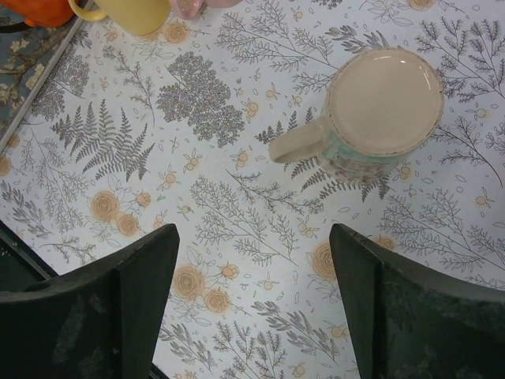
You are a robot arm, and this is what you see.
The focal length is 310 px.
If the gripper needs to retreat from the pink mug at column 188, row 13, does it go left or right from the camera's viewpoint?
right
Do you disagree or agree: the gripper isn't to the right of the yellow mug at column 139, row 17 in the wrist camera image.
disagree
